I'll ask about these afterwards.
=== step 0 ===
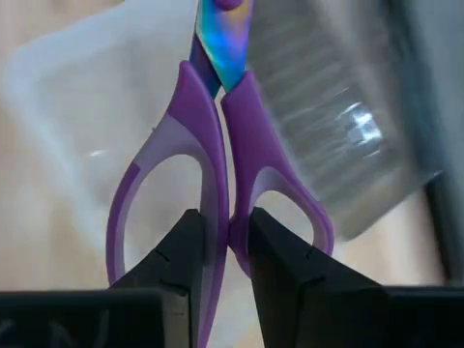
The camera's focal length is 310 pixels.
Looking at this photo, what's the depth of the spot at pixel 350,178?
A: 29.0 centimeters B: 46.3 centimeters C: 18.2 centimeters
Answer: A
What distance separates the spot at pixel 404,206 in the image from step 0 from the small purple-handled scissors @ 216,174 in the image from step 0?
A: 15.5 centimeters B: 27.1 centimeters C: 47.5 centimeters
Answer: B
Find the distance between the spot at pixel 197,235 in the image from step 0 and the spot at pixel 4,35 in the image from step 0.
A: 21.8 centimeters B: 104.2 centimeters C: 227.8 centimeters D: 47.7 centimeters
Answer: A
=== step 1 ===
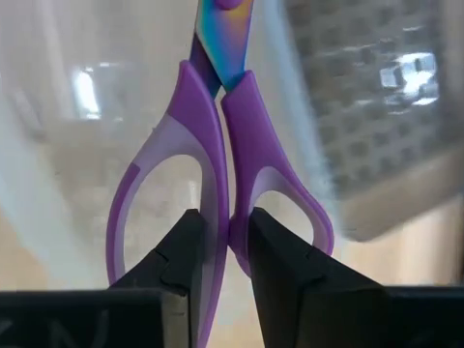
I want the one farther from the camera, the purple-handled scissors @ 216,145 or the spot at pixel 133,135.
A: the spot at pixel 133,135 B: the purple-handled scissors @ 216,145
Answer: A
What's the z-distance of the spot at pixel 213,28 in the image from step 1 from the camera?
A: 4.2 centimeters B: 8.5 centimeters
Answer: B
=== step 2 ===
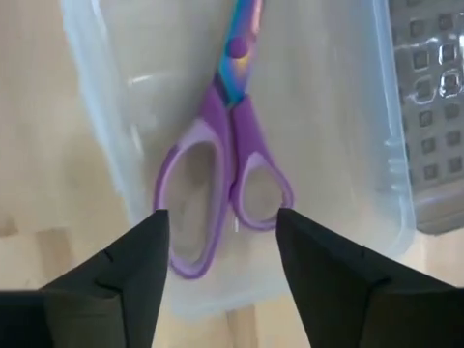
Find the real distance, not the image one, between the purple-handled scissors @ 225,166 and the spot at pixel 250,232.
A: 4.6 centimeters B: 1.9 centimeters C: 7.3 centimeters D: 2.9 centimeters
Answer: A
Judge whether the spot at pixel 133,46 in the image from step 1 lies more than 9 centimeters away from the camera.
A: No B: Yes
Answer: B
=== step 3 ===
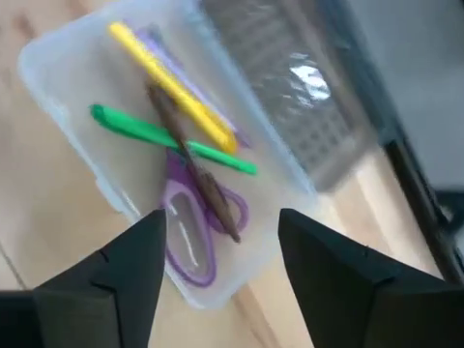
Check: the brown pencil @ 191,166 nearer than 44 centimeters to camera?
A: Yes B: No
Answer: A
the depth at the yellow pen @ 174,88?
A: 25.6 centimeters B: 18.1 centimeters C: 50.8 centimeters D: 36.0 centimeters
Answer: A
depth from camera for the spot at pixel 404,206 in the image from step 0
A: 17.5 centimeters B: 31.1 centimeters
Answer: B
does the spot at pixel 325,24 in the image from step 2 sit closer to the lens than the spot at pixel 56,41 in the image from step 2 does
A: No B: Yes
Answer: A
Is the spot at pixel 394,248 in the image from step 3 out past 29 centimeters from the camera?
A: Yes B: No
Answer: A
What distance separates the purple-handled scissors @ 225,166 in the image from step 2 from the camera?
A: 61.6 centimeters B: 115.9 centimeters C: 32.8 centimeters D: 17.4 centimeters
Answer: D
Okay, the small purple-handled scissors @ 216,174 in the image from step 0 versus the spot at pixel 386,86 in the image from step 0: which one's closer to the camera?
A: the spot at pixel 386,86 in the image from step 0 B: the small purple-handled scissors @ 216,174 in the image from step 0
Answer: B
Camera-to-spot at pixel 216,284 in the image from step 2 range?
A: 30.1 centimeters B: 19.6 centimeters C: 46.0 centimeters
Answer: B
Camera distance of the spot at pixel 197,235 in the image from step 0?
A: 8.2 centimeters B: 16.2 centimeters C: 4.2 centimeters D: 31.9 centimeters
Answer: A
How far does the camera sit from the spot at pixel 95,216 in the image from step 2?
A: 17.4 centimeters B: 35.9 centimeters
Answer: A
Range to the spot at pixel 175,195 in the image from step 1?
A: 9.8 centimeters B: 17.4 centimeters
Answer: B
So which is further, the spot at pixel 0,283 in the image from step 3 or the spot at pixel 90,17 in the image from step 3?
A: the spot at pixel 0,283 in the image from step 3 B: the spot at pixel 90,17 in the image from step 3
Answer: B
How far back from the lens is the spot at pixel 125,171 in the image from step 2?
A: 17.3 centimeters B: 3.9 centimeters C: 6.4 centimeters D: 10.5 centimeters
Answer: A
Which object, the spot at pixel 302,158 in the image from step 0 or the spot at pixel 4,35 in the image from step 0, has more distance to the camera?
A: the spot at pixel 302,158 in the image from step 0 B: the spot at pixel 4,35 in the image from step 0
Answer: A
